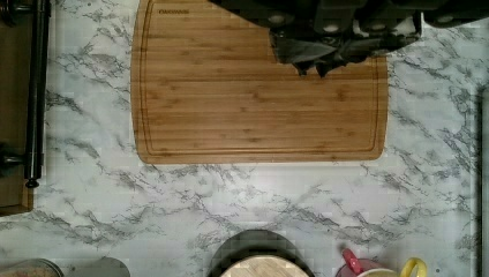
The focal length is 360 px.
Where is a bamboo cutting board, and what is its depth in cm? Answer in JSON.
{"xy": [260, 109], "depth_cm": 58.2}
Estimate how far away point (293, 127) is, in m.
0.580
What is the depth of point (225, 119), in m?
0.579
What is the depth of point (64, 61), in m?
0.605
